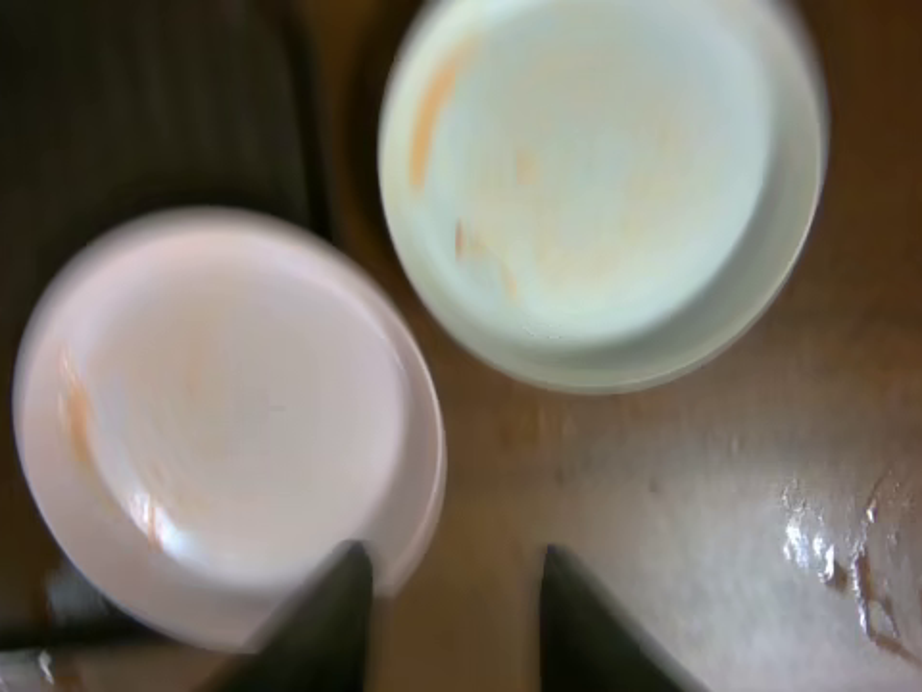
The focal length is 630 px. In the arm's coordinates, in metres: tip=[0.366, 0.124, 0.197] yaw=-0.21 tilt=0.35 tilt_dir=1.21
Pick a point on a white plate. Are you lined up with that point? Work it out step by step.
White plate: pixel (231, 420)
Going straight down, the gripper lands at: (429, 384)
Gap right in the image ≈ -0.092 m
Gap up in the image ≈ -0.018 m
Image right, in the arm's axes = (cos(yaw), sin(yaw)) = (cos(-0.21), sin(-0.21)) = (0.978, -0.208)
Image up, in the arm's axes = (-sin(yaw), cos(yaw)) = (0.208, 0.978)
Move = gap right × image right + gap up × image up = -0.092 × (0.978, -0.208) + (-0.018) × (0.208, 0.978) = (-0.094, 0.002) m
New position = tip + move = (0.366, 0.124) + (-0.094, 0.002) = (0.272, 0.126) m
Length of the move = √((-0.094)² + 0.002²) = 0.094 m
Lined up (within 0.02 m)? 0.094 ≥ 0.02, so no
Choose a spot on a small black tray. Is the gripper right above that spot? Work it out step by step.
Small black tray: pixel (47, 116)
Going straight down, the gripper lands at: (429, 384)
Gap right in the image ≈ -0.170 m
Gap up in the image ≈ 0.120 m
Image right, in the arm's axes = (cos(yaw), sin(yaw)) = (cos(-0.21), sin(-0.21)) = (0.978, -0.208)
Image up, in the arm's axes = (-sin(yaw), cos(yaw)) = (0.208, 0.978)
Move = gap right × image right + gap up × image up = -0.170 × (0.978, -0.208) + 0.120 × (0.208, 0.978) = (-0.141, 0.153) m
New position = tip + move = (0.366, 0.124) + (-0.141, 0.153) = (0.225, 0.277) m
Length of the move = √((-0.141)² + 0.153²) = 0.208 m
Lined up (within 0.02 m)? 0.208 ≥ 0.02, so no
